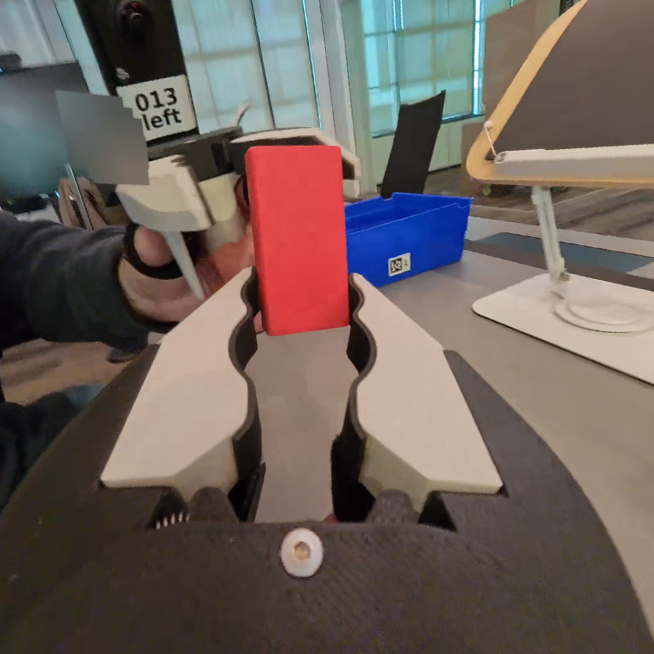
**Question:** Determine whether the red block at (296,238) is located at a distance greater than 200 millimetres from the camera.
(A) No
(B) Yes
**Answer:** (A)

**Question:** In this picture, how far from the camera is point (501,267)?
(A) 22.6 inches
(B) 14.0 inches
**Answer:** (A)

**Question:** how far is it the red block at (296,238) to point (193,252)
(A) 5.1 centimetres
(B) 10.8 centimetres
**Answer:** (B)

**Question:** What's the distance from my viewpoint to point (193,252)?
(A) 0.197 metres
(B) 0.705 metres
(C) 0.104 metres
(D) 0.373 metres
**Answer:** (A)

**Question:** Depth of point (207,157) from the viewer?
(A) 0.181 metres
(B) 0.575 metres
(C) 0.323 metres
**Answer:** (A)

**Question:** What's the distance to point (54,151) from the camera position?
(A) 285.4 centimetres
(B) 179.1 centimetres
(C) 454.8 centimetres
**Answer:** (A)

